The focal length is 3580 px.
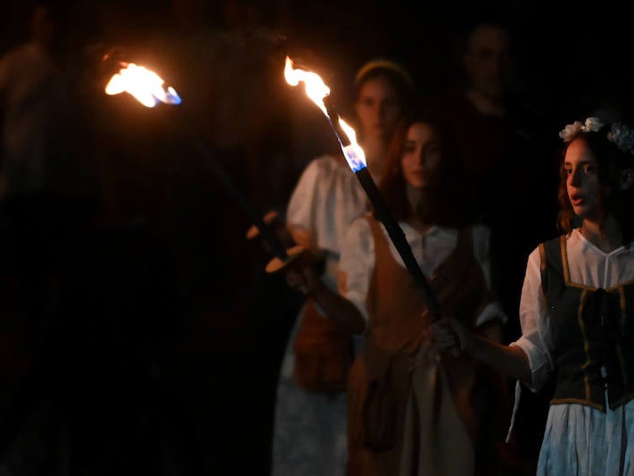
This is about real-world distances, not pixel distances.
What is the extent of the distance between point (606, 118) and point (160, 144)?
15.6 meters

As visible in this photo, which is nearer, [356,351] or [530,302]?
[530,302]

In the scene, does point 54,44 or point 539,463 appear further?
point 54,44

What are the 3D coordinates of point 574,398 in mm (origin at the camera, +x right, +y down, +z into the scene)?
(762, 474, 10596)

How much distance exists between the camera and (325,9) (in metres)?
28.8

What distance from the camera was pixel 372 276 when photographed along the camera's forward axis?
13017mm

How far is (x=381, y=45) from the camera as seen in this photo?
1074 inches

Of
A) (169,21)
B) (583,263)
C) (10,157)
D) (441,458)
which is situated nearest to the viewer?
(583,263)

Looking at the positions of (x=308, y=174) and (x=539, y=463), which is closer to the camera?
(x=539, y=463)

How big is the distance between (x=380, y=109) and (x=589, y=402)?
372 centimetres

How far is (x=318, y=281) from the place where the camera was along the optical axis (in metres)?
12.4

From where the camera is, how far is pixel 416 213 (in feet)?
42.3

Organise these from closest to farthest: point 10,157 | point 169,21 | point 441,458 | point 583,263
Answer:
point 583,263, point 441,458, point 10,157, point 169,21

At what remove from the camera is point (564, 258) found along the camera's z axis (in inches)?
419

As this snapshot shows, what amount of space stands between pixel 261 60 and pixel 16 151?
1699 mm

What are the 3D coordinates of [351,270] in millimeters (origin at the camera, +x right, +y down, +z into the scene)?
(128, 118, 13173)

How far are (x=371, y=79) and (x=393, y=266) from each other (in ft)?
5.10

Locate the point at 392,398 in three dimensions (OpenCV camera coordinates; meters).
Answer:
(0.27, 0.57, 12.70)

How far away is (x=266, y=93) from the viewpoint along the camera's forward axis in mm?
23505

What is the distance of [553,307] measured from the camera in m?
10.7

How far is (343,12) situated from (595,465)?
18758 millimetres

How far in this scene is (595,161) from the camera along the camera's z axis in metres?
10.5

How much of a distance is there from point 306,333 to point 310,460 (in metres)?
0.66
